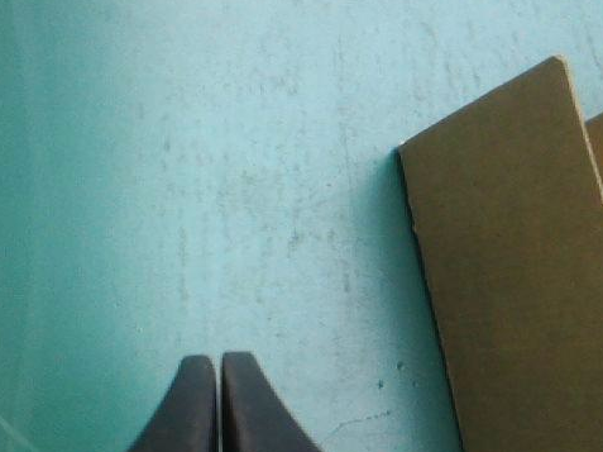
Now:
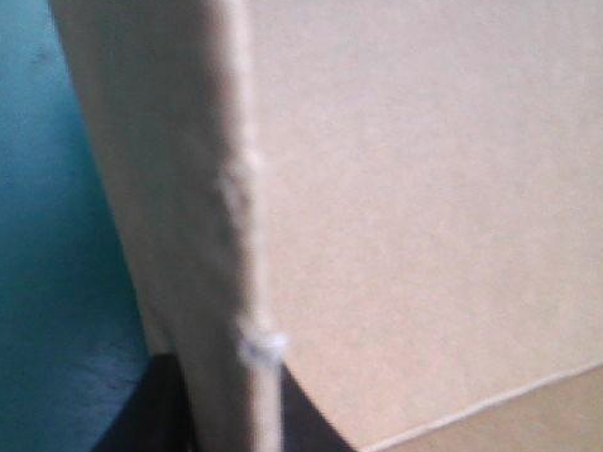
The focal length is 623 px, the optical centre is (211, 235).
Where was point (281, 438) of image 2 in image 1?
moved
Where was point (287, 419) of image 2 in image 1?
on the gripper
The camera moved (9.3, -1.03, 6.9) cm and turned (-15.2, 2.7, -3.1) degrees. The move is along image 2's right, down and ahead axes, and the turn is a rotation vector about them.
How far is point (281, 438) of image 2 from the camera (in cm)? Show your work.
Match in image 1: it moved, so can't triangulate
Depth ≈ 8.5 cm
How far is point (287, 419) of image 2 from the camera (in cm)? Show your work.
Match in image 1: it moves with the camera, so can't triangulate
Depth ≈ 9.0 cm
